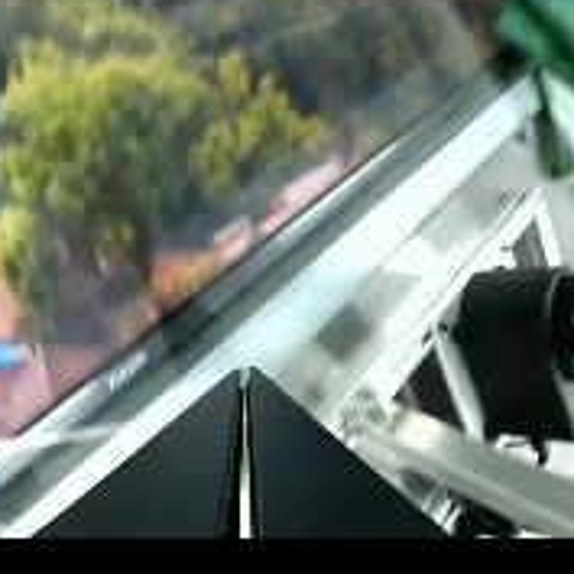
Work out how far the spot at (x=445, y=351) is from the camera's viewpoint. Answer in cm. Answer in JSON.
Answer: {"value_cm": 60.8}
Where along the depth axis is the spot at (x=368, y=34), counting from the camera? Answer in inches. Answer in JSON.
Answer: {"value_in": 23.0}
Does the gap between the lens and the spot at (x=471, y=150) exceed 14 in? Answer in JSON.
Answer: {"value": true}
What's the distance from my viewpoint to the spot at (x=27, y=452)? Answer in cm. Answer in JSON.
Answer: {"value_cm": 36.3}
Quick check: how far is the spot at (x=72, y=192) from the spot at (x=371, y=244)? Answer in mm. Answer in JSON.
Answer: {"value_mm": 254}
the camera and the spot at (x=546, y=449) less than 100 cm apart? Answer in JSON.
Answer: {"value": true}
